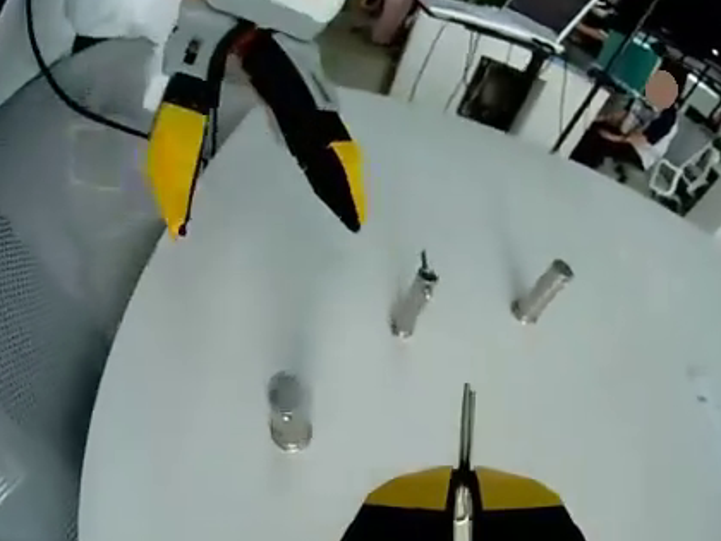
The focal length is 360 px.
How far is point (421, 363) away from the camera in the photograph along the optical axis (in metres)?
0.248

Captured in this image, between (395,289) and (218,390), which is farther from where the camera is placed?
(395,289)

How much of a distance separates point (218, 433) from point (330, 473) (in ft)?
0.233

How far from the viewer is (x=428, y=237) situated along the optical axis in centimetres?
33.7

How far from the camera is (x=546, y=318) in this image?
0.301 meters

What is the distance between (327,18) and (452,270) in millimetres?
230

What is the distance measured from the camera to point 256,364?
22.6 centimetres

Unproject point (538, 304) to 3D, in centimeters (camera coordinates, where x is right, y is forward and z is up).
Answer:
(14.7, 27.5, -2.7)

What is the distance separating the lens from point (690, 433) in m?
0.233

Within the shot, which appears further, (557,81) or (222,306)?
(557,81)

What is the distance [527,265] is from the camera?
34.4cm

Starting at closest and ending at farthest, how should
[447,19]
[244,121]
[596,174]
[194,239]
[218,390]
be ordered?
[218,390], [194,239], [244,121], [447,19], [596,174]

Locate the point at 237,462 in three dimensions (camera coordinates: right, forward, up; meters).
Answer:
(-0.077, 0.182, -0.107)

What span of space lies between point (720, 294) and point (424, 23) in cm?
192.3

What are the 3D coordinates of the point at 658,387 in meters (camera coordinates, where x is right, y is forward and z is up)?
(0.304, 0.268, -0.118)

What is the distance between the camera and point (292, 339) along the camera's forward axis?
24.3 cm

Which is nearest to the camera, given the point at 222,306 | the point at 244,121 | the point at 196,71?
the point at 196,71

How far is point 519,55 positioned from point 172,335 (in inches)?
81.58

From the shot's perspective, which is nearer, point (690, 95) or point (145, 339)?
point (145, 339)

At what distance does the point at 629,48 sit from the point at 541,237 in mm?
1714

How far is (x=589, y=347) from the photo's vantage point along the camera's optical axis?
0.286 metres

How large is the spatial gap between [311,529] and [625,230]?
57.9 cm

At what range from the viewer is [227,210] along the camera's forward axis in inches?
12.28
